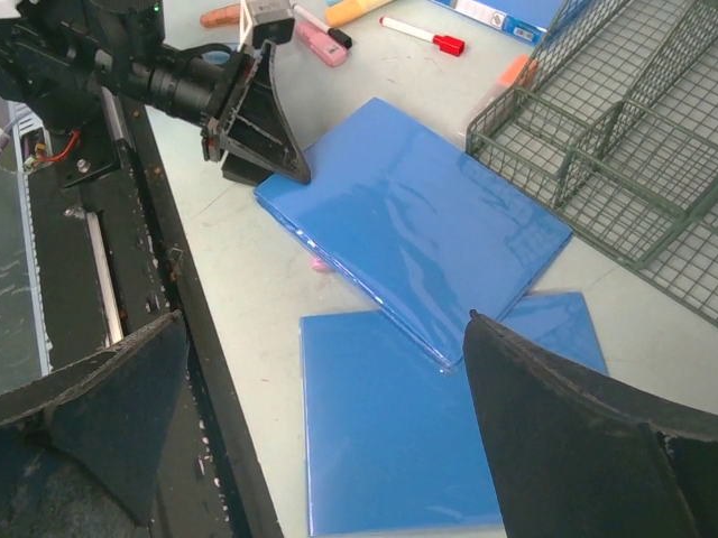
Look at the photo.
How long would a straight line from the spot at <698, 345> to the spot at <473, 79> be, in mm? 316 mm
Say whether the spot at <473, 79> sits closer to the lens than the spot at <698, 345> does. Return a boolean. false
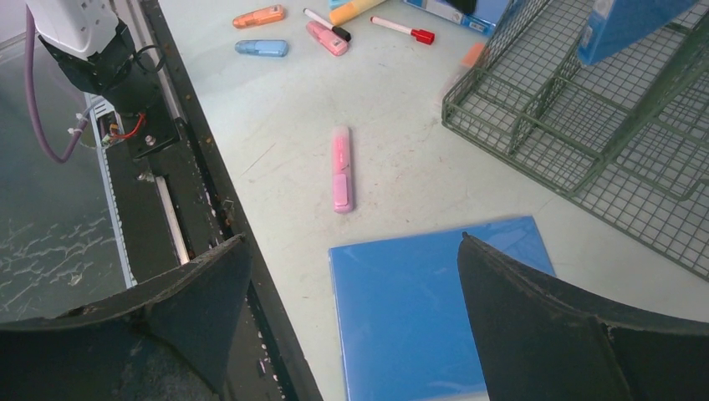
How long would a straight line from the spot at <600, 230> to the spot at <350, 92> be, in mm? 349 mm
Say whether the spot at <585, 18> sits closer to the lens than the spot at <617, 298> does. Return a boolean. false
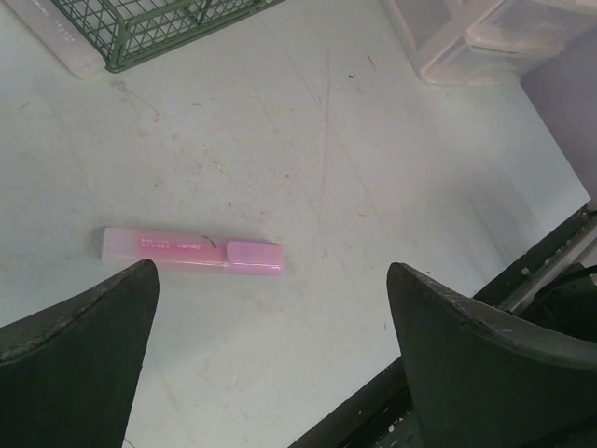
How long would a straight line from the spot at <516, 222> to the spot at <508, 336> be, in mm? 456 mm
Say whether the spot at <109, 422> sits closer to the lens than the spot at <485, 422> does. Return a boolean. false
